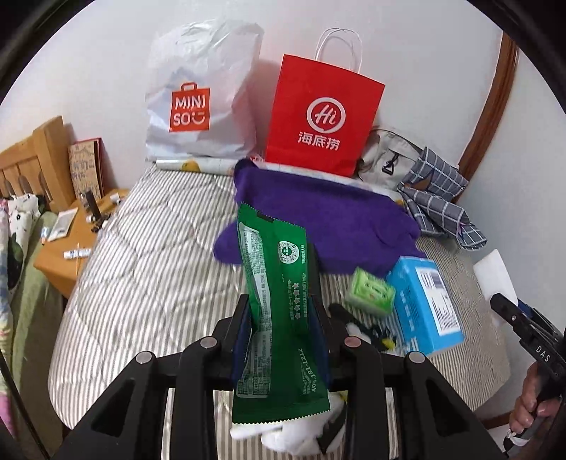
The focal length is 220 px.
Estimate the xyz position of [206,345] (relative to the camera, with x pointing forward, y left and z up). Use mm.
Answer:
(72, 27, -37)

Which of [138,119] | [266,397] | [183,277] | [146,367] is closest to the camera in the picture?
[146,367]

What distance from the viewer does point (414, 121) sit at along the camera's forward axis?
1.608ft

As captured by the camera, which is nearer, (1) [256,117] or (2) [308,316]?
(2) [308,316]

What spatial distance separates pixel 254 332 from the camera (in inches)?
3.91

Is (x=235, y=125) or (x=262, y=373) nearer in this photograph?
(x=262, y=373)

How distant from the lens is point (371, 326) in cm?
27.9

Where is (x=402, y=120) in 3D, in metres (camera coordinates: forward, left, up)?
(0.495, -0.365, 0.374)

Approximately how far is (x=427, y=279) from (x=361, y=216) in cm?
19.6

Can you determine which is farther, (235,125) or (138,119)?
(138,119)

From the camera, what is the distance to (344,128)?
0.42 m

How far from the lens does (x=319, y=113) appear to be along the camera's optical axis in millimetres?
395

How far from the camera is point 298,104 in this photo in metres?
0.38

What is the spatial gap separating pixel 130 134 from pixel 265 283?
684 mm

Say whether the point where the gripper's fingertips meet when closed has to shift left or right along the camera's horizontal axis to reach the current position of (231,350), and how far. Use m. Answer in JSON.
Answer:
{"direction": "left", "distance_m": 0.017}

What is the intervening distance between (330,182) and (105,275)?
448 millimetres

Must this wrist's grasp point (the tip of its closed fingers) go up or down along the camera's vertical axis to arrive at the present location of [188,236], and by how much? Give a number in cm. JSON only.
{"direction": "up", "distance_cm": 5.0}

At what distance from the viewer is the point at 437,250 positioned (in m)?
0.44

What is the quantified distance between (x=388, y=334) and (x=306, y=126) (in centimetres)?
43.0

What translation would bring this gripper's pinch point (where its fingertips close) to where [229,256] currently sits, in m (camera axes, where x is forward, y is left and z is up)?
(0.162, 0.068, 0.020)

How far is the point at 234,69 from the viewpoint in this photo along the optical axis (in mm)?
298

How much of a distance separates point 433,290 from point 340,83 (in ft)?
1.38

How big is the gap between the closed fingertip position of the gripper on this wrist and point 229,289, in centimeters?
16.2

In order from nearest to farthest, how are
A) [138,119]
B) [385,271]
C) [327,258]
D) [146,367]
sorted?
[146,367]
[327,258]
[385,271]
[138,119]

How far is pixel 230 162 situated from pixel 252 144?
0.269 ft

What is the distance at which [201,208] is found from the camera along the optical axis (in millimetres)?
366

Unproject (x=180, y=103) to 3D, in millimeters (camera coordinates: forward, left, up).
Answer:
(326, 194, 279)
